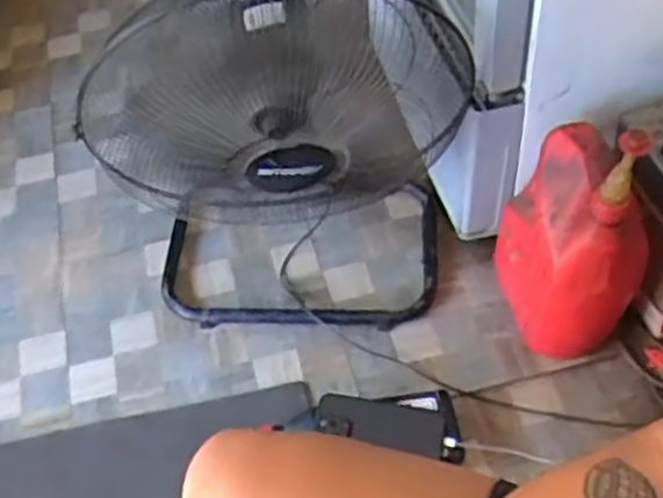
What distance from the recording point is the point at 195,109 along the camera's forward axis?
1089 mm

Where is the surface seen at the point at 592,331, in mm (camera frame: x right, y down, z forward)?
(350, 110, 1149)

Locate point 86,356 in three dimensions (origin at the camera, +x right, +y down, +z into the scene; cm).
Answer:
(-36.6, 16.1, 127.8)

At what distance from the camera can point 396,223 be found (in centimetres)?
139.2

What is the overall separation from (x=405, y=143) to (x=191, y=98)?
32.4cm

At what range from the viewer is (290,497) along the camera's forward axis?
0.528 meters

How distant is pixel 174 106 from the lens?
3.686 ft

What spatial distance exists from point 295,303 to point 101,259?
0.342 meters

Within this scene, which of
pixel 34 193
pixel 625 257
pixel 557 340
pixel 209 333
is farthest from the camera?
pixel 34 193

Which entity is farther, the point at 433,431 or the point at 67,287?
the point at 67,287

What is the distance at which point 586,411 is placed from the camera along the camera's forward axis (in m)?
1.179

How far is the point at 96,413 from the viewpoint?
122.6cm

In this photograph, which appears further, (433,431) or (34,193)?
(34,193)

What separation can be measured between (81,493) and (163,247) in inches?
16.55

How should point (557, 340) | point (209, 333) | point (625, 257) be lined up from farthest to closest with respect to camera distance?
point (209, 333), point (557, 340), point (625, 257)

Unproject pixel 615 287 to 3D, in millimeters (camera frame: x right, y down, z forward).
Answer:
(357, 48, 1078)

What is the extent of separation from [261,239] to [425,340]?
341 mm

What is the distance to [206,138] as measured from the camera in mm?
1102

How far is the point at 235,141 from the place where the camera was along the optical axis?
3.633 feet

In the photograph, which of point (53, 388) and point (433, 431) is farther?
point (53, 388)

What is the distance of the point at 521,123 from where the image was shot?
1186mm

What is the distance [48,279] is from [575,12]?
89.4 cm

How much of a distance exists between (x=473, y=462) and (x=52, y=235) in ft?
2.570
